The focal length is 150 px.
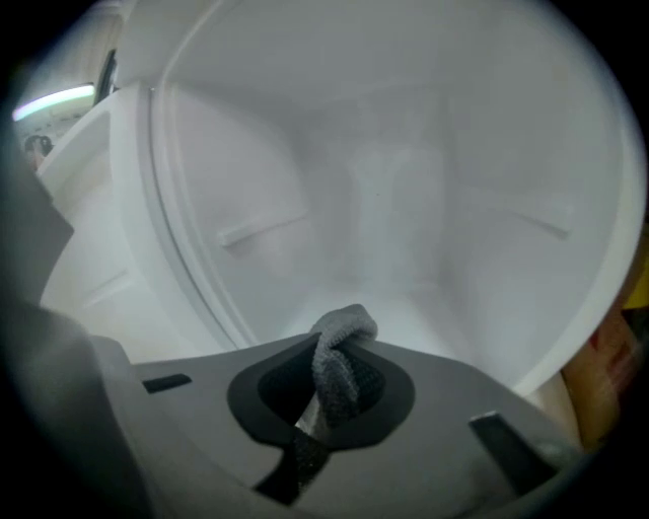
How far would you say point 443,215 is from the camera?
144mm

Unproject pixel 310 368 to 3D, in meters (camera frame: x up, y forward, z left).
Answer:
(-0.066, 0.079, 0.009)

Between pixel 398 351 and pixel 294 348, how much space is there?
0.181 feet

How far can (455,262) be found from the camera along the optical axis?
155 mm

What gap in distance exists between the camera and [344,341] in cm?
8.5

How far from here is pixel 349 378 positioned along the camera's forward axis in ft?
0.246

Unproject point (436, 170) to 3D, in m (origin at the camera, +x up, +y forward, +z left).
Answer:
(0.093, 0.130, -0.119)

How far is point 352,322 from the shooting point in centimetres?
9.2

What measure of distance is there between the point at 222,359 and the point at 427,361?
9.5 cm

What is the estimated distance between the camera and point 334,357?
0.260ft

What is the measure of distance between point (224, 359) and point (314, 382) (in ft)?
0.181

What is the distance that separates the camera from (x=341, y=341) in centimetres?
8.6

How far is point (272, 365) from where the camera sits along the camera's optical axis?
0.192ft

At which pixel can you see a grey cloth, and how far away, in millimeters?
(343, 334), 88 millimeters
